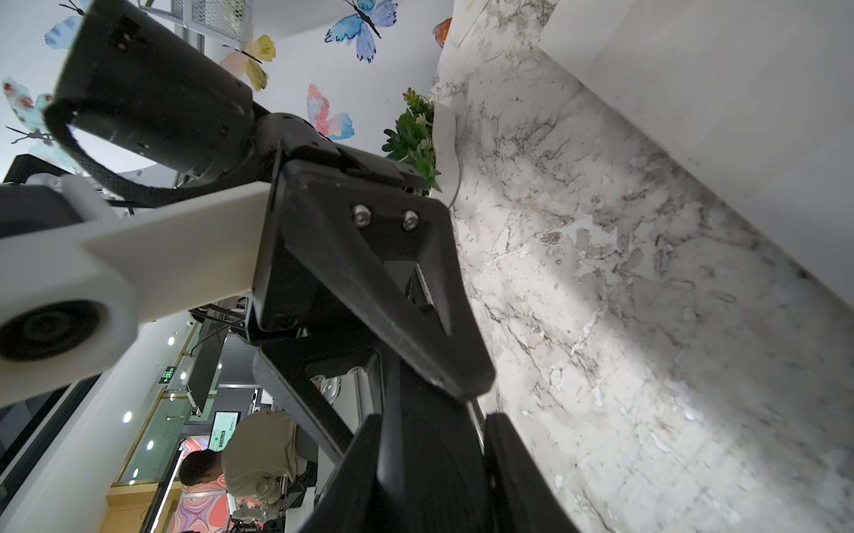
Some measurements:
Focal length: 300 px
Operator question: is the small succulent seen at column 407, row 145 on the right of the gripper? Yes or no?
No
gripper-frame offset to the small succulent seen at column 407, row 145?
Left by 1.2 inches, up by 1.8 inches, forward by 13.6 inches
